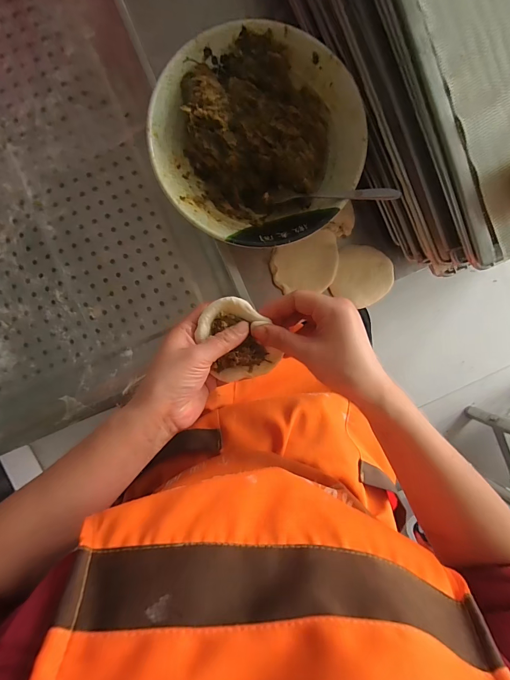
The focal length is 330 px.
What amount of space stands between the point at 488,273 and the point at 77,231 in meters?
1.29

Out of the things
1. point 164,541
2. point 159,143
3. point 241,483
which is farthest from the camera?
point 159,143

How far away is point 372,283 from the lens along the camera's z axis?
0.42 metres

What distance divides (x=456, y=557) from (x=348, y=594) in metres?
0.17

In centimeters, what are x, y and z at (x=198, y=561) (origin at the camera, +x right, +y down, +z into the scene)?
(-3.1, 12.3, 18.4)

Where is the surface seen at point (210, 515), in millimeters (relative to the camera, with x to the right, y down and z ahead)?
(-29, 113, 213)

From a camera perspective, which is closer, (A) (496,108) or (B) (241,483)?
(B) (241,483)

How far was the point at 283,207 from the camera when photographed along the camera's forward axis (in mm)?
388

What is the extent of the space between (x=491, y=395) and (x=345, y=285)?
1.15 metres

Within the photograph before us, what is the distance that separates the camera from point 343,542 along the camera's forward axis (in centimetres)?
20.4

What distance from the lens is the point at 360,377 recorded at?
269 millimetres

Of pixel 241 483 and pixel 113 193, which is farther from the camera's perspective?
pixel 113 193

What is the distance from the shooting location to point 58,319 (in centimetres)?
39.7

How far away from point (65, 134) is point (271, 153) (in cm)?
24.7

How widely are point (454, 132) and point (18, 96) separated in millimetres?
467

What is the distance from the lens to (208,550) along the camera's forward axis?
0.19 meters

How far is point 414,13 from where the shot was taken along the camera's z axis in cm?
27.2

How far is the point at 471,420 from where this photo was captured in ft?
3.92

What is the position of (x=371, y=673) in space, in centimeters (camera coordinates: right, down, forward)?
(4.8, 13.8, 13.7)

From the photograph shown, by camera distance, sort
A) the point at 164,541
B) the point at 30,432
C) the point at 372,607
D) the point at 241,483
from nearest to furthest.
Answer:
the point at 372,607 → the point at 164,541 → the point at 241,483 → the point at 30,432

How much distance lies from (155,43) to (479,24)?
0.35 m

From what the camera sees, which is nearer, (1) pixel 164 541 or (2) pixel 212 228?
(1) pixel 164 541

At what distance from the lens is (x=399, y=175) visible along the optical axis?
352 mm
